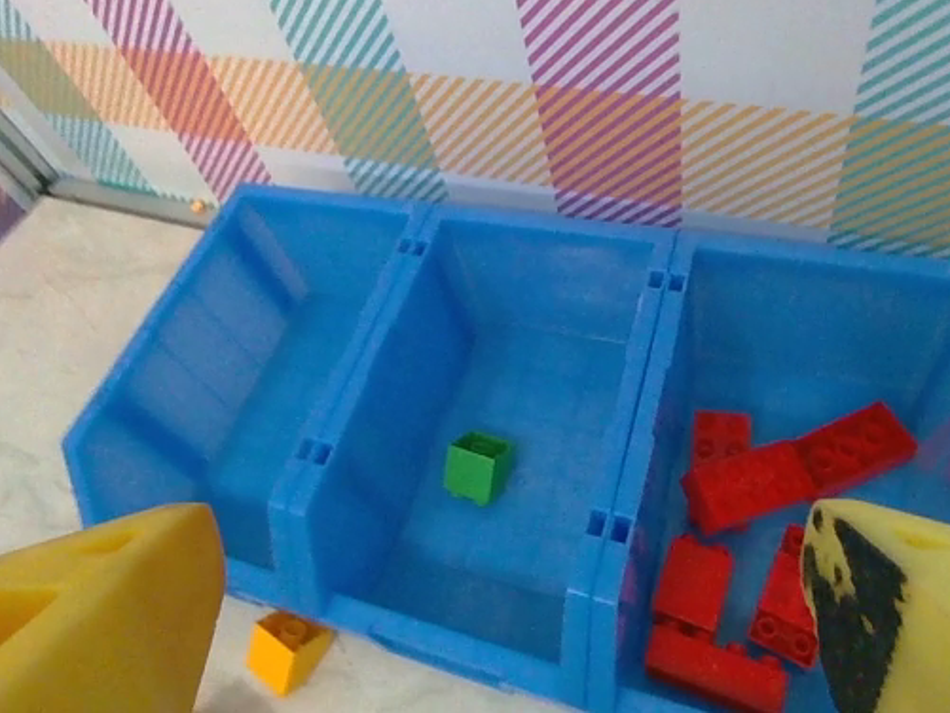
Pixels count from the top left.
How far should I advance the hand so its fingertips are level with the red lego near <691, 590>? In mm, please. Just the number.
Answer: 195
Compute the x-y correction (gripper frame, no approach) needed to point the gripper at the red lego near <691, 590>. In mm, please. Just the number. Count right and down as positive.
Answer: (94, 242)
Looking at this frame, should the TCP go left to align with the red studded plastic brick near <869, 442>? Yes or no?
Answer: no
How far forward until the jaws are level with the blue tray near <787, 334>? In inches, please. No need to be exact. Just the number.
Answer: 12
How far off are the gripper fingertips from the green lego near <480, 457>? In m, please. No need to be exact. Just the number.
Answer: 0.36
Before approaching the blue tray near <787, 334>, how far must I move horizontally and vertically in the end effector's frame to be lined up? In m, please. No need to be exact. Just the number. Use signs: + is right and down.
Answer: (0.17, 0.16)
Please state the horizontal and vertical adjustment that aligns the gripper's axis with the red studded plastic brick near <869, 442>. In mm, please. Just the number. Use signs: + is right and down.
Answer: (203, 200)
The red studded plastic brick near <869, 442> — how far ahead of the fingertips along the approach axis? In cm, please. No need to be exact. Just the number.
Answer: 26
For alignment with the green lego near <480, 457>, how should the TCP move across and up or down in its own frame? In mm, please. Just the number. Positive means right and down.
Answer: (-14, 227)
